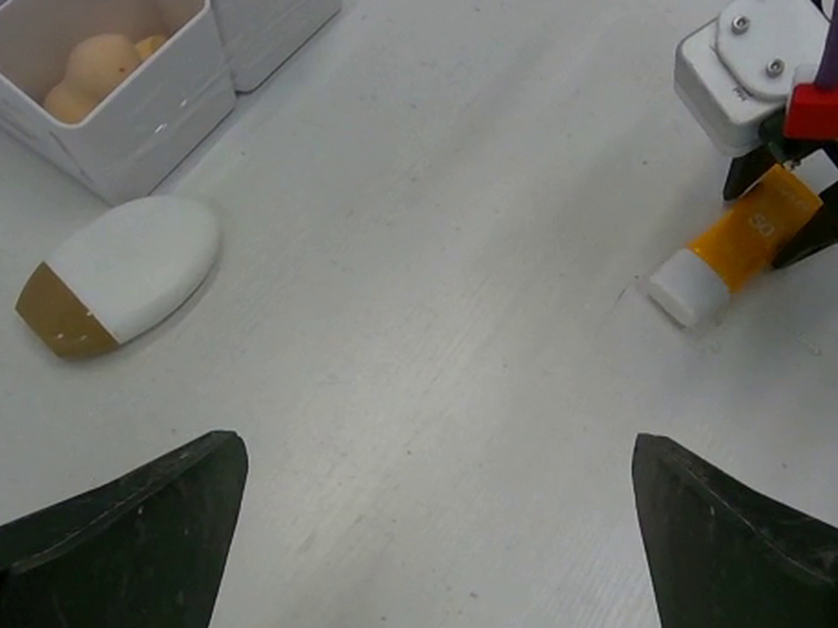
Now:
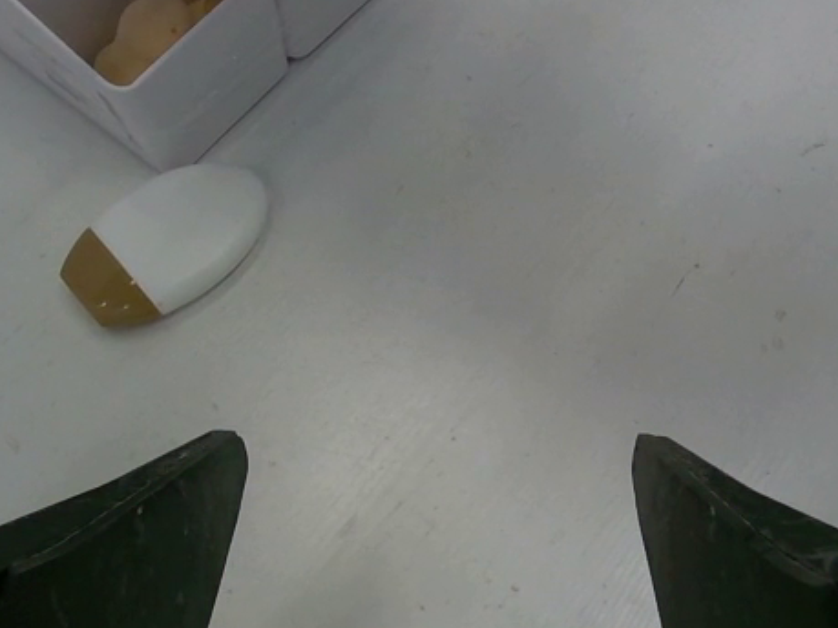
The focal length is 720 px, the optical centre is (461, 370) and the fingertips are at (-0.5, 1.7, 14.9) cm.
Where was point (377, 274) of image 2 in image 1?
[329, 297]
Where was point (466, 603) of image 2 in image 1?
[427, 611]
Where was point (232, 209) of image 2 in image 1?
[185, 238]
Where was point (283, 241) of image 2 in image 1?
[237, 269]
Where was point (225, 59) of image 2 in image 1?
[173, 95]
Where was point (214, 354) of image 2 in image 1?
[171, 381]
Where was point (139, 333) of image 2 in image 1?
[96, 363]
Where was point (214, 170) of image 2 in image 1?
[166, 202]
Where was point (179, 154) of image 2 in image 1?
[131, 187]
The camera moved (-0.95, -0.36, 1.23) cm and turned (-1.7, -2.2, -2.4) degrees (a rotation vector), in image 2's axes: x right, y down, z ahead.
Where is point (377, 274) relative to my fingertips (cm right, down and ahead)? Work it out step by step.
In image 1: (329, 297)
Lens distortion: small
With the camera's turn undone = (329, 297) rotated by (1.7, 2.2, 2.4) degrees = (361, 271)
Parallax in x = 361 − 377 = -16 px
Pixels from centre = 361 − 461 = -100 px
Depth = (focal length × move right − pixels from centre × move ahead) ÷ parallax = (720 × (-0.95) − (-100) × 1.23) ÷ (-16) = (-684 − (-123)) ÷ (-16) = -561 ÷ (-16) = 35.1 cm
Right of the camera = (x − centre x) × depth ÷ focal length = (377 − 461) × 35.1 ÷ 720 = -4.1 cm
Down from the camera = (y − centre y) × depth ÷ focal length = (274 − 370) × 35.1 ÷ 720 = -4.7 cm
From the fingertips = (right, down, depth) − fingertips = (-4.1, -4.7, 35.1) − (-0.5, 1.7, 14.9) = (-3.6, -6.4, 20.2) cm
Would the fingertips close on that exact spot? no
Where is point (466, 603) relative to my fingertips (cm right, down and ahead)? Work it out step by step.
In image 1: (427, 611)
Lens distortion: small
With the camera's turn undone = (427, 611) rotated by (1.7, 2.2, 2.4) degrees = (445, 586)
Parallax in x = 445 − 466 = -21 px
Pixels from centre = 445 − 461 = -16 px
Depth = (focal length × move right − pixels from centre × move ahead) ÷ parallax = (720 × (-0.95) − (-16) × 1.23) ÷ (-21) = (-684 − (-19.68)) ÷ (-21) = -664.32 ÷ (-21) = 31.6 cm
Right of the camera = (x − centre x) × depth ÷ focal length = (466 − 461) × 31.6 ÷ 720 = 0.2 cm
Down from the camera = (y − centre y) × depth ÷ focal length = (603 − 370) × 31.6 ÷ 720 = 10.2 cm
From the fingertips = (right, down, depth) − fingertips = (0.2, 10.2, 31.6) − (-0.5, 1.7, 14.9) = (0.7, 8.5, 16.7) cm
Would the fingertips close on that exact spot? no
